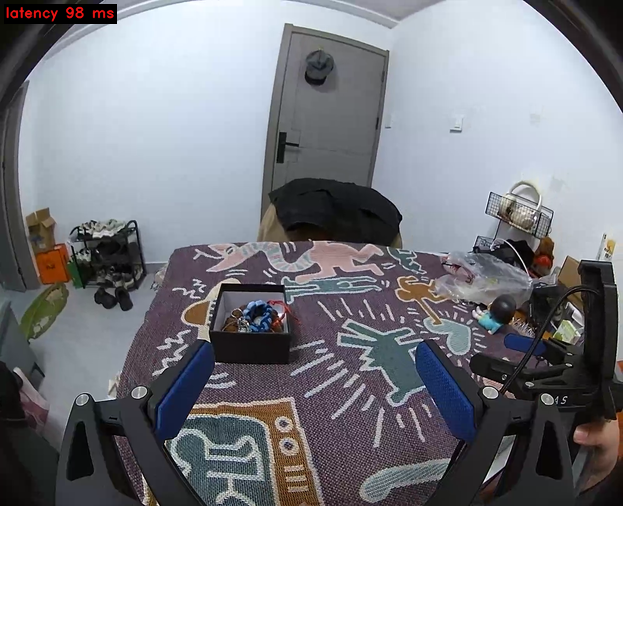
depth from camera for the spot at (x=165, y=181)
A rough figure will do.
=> 1.4 meters
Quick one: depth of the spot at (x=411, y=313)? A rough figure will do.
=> 0.5 meters
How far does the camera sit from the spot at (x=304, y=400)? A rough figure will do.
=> 0.3 meters
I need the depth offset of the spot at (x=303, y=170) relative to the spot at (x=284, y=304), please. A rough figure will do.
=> 1.4 meters
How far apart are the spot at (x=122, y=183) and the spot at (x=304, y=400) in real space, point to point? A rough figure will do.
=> 1.9 meters
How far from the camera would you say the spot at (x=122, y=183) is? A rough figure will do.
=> 1.3 meters
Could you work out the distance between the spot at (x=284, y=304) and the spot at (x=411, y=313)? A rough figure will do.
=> 0.3 meters
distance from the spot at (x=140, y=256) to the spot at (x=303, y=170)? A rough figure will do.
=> 1.5 meters
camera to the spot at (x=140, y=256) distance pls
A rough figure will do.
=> 1.6 meters
